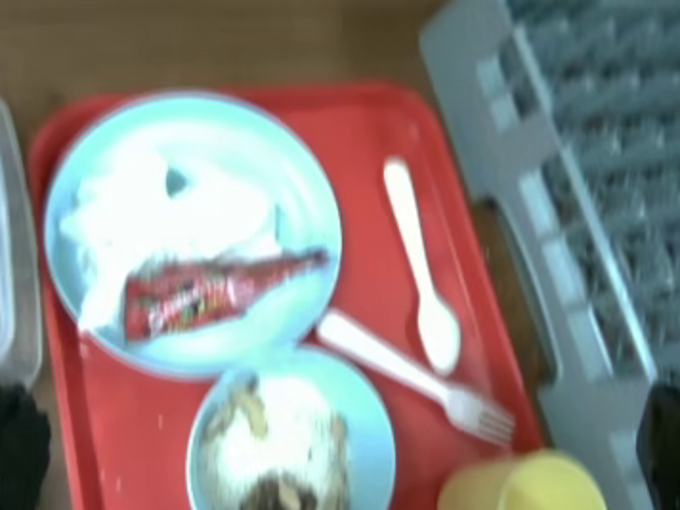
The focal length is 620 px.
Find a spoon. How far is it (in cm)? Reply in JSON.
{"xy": [438, 319], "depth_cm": 44.2}
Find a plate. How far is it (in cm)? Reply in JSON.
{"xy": [199, 127], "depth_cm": 42.3}
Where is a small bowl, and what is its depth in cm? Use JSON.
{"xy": [348, 392], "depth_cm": 38.7}
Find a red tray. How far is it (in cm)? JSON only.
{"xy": [361, 123], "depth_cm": 48.9}
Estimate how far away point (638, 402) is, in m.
0.392
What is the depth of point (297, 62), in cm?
49.1
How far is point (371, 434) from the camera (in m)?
0.379
